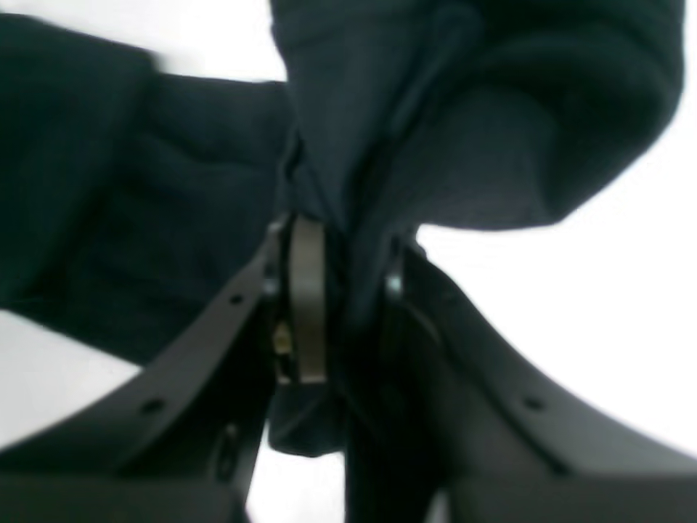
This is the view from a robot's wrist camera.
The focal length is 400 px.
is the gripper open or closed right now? It's closed, or nearly so, with the jaws pinched together on the fabric.
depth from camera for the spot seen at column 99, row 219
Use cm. Approx. 22.8 cm.
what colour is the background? The background is white.
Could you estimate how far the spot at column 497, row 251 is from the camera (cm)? Approx. 22.2 cm.
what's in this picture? A close-up of a dark gripper pinching a bunched-up piece of dark fabric, with a bright white background behind it.
